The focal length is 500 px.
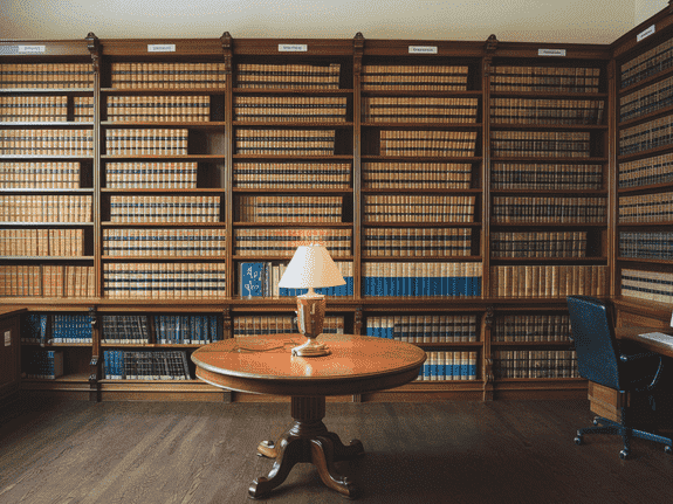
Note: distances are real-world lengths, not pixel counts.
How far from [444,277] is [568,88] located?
6.73 feet

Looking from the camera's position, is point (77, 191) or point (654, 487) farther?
point (77, 191)

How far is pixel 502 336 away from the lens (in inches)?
178

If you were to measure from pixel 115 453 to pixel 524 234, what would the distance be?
3.71m

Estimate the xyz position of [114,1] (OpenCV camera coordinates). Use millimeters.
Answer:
(-2090, -2351, 4595)

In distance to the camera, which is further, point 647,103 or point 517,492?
point 647,103

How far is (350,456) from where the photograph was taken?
3195 mm

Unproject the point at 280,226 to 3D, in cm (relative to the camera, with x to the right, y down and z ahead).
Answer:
(-51, -23, 445)

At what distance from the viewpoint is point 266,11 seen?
4645mm

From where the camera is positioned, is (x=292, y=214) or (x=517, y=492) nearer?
(x=517, y=492)

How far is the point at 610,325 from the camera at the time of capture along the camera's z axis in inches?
128

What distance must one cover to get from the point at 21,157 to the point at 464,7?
4.27 m

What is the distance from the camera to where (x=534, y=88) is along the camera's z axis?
455 centimetres

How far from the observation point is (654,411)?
145 inches

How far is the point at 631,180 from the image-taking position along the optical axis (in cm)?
441

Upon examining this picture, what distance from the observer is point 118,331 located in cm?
433

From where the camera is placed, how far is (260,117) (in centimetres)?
441

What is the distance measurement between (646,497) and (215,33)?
477 cm

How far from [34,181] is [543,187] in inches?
179

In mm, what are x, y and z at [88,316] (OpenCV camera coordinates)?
(-2203, 572, 4331)

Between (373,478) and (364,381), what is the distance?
794 mm
